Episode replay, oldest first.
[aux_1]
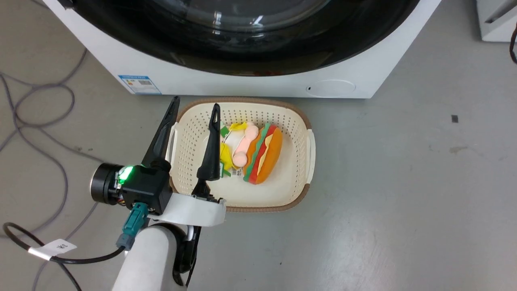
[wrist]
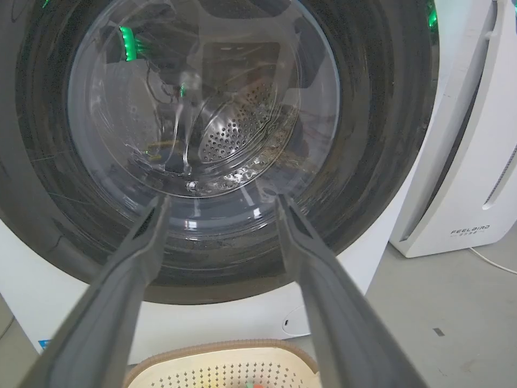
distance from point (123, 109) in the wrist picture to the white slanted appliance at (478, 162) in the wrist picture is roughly 30 in
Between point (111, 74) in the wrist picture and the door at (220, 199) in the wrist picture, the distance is 8 in.
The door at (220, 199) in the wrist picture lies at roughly 15 in from the camera.
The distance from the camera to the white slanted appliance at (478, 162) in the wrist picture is 26 in.
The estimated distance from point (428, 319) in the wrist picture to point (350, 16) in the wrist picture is 28 in.
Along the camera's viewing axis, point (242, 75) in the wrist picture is 12 in out.
